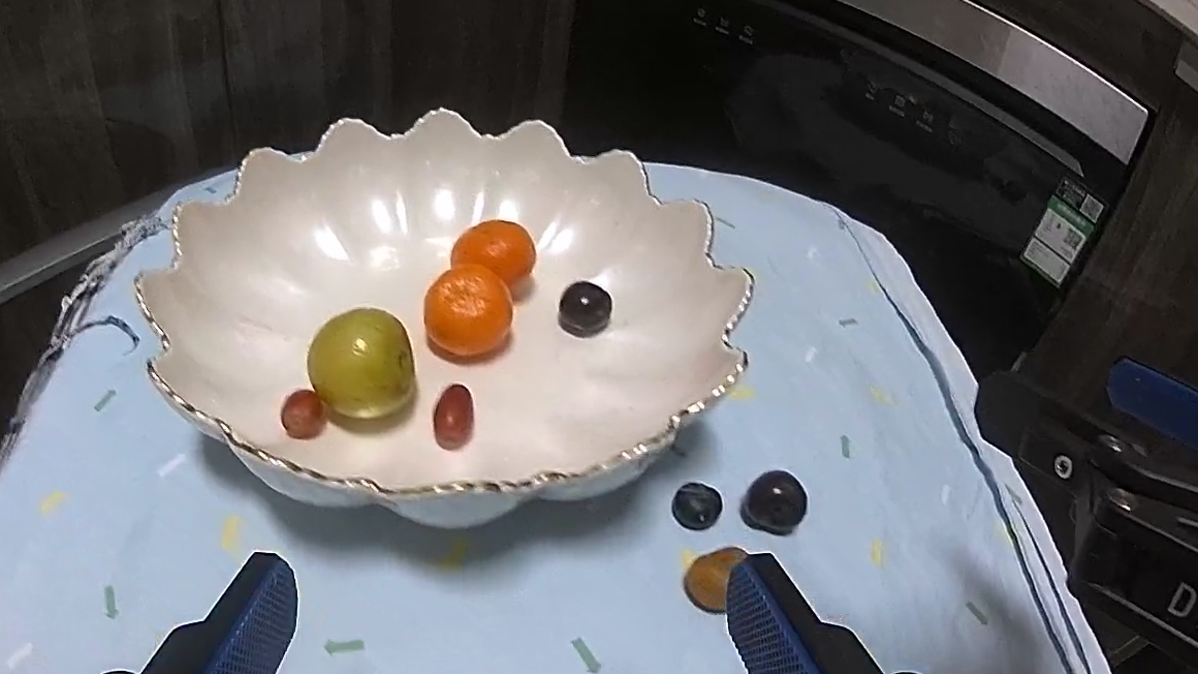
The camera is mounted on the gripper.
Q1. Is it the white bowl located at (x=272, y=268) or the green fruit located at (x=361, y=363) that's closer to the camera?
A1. the green fruit

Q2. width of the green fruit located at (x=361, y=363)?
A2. approx. 4.6 centimetres

